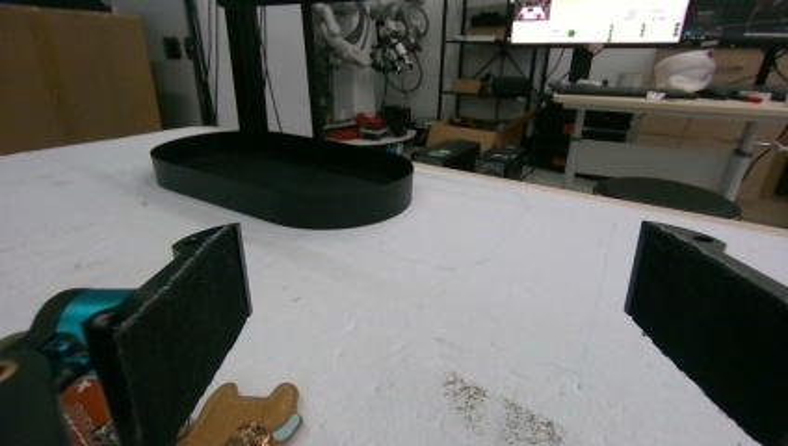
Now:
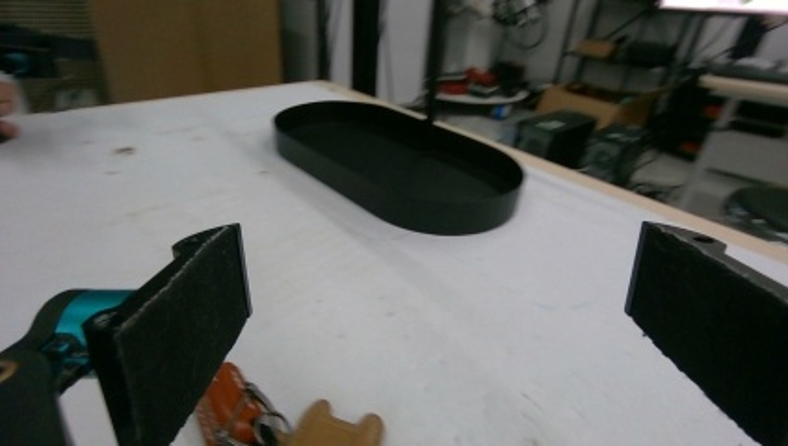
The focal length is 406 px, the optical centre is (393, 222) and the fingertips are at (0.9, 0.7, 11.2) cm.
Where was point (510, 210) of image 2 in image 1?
[406, 201]
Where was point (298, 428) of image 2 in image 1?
[200, 414]
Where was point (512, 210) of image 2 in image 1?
[408, 201]
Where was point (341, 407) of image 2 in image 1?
[250, 386]
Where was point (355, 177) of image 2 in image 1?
[247, 187]
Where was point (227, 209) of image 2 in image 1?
[103, 239]
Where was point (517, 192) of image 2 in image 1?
[410, 181]
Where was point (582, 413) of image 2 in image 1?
[493, 342]
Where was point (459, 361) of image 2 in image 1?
[372, 324]
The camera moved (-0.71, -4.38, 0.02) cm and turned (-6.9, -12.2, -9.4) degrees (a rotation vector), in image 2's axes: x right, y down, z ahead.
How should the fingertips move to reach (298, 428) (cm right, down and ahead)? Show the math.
Match in image 1: (200, 414)
Lens distortion: small
Without the rotation = (200, 414) rotated by (6.9, 12.2, 9.4) degrees = (282, 322)
Shift in y = 322 − 428 = -106 px
Pixels from centre = 322 − 222 = 100 px
Depth = (focal length × move down − pixels from centre × move ahead) / shift = (406 × (-4.38) − 100 × 0.02) / (-106) = (-1778.28 − 2) / (-106) = -1780.28 / (-106) = 16.8 cm
Right of the camera = (x − centre x) × depth / focal length = (298 − 393) × 16.8 / 406 = -3.9 cm
Down from the camera = (y − centre y) × depth / focal length = (428 − 222) × 16.8 / 406 = 8.5 cm
From the fingertips = (right, down, depth) − fingertips = (-3.9, 8.5, 16.8) − (0.9, 0.7, 11.2) = (-4.8, 7.8, 5.6) cm
Would closing now pinch that exact spot? no
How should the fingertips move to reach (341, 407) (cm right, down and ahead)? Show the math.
Match in image 1: (250, 386)
Lens distortion: small
Without the rotation = (250, 386) rotated by (6.9, 12.2, 9.4) degrees = (326, 308)
Shift in y = 308 − 407 = -99 px
Pixels from centre = 308 − 222 = 86 px
Depth = (focal length × move down − pixels from centre × move ahead) / shift = (406 × (-4.38) − 86 × 0.02) / (-99) = (-1778.28 − 1.72) / (-99) = -1780 / (-99) = 18.0 cm
Right of the camera = (x − centre x) × depth / focal length = (341 − 393) × 18.0 / 406 = -2.3 cm
Down from the camera = (y − centre y) × depth / focal length = (407 − 222) × 18.0 / 406 = 8.2 cm
From the fingertips = (right, down, depth) − fingertips = (-2.3, 8.2, 18.0) − (0.9, 0.7, 11.2) = (-3.2, 7.5, 6.8) cm
Would closing now pinch that exact spot? no
